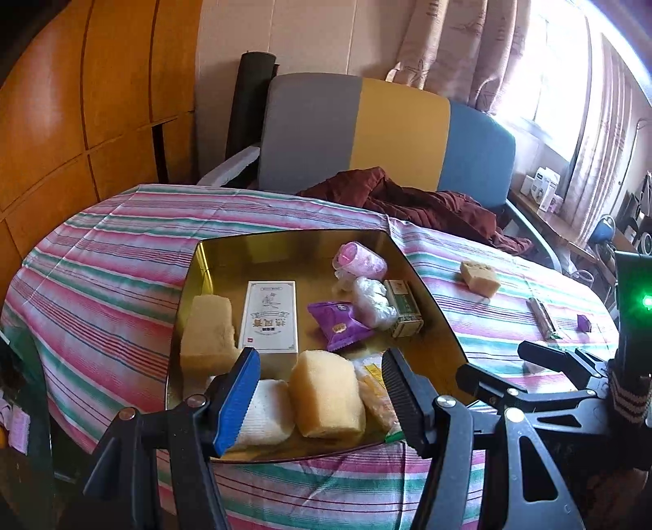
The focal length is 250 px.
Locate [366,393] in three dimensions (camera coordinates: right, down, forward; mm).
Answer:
(38, 91, 194)

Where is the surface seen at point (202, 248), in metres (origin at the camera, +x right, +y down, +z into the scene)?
(-0.161, -0.050, 0.315)

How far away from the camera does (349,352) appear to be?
0.272m

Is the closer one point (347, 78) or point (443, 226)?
point (443, 226)

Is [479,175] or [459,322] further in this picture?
[479,175]

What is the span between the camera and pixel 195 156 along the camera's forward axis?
115.6cm

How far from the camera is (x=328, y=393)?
0.169 metres

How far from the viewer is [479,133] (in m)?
0.760

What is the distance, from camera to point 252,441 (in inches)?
5.92

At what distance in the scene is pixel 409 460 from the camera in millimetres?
183

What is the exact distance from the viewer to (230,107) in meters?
1.017

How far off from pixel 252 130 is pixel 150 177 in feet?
1.671

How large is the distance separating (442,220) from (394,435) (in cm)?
57.0

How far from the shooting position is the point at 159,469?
14.8cm

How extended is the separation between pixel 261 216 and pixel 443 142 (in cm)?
82.5

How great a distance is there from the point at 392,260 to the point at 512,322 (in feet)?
0.808

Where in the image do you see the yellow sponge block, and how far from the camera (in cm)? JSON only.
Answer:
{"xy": [326, 395], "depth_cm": 16.7}

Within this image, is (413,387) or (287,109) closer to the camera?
(413,387)
